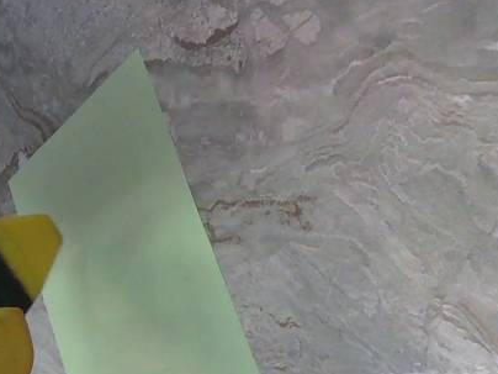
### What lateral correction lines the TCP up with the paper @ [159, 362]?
2.2 in to the left

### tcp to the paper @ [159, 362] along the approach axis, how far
Approximately 4.6 in

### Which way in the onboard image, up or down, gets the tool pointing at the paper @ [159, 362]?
Down

